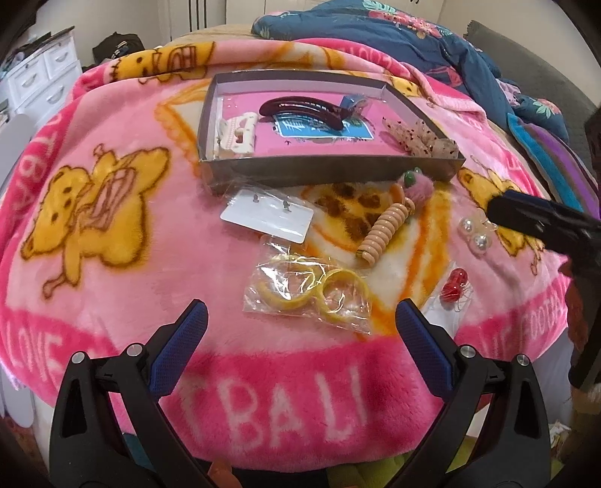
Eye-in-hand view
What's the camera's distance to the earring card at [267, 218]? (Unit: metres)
0.168 m.

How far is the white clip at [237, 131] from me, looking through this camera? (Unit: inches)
7.8 in.

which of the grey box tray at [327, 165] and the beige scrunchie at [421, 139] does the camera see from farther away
The beige scrunchie.

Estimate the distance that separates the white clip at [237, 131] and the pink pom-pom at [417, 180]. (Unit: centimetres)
17.6 cm.

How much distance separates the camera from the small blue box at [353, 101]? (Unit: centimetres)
26.0 cm.

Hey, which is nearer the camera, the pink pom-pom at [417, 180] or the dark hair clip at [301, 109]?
The pink pom-pom.

